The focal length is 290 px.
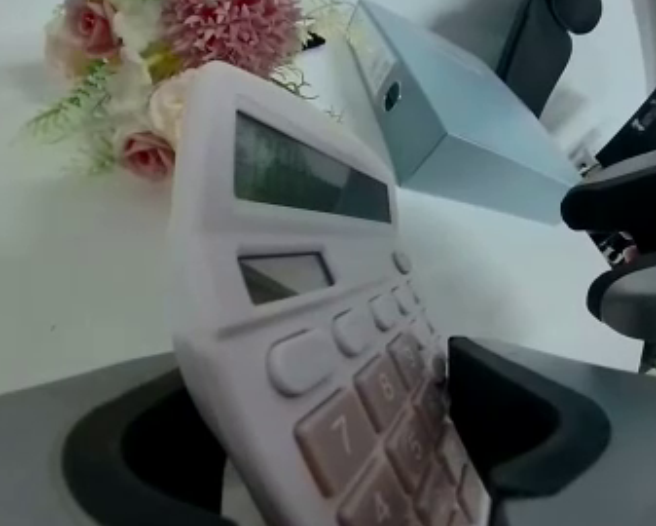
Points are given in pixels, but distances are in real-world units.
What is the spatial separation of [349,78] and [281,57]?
0.180m

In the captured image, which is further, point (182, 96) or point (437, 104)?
point (437, 104)

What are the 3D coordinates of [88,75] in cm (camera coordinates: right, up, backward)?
(-12.0, 8.5, -10.3)

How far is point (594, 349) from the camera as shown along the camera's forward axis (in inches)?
8.48

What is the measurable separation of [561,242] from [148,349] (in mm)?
378

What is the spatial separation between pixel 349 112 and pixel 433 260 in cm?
14.8

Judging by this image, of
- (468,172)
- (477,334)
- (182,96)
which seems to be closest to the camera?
(182,96)

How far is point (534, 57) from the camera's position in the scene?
1.615 feet

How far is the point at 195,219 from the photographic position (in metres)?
0.072

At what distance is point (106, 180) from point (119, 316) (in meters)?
0.069

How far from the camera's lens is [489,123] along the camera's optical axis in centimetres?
21.9

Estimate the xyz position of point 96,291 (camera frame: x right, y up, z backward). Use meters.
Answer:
(-0.093, -0.015, -0.105)

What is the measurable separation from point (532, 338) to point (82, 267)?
0.884 feet

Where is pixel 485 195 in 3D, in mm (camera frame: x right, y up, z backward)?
(140, 55, -234)

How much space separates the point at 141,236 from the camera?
0.121 m

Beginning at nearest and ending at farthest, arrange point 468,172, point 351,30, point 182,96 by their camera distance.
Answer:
point 182,96 < point 468,172 < point 351,30

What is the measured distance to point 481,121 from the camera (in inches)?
8.37

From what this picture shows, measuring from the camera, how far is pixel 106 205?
0.119 metres

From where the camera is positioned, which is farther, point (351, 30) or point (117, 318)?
point (351, 30)

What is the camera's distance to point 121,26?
87 millimetres

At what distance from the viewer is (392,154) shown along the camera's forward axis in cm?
22.2

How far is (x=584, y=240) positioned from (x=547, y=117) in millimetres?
1183

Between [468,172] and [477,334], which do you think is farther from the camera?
[468,172]
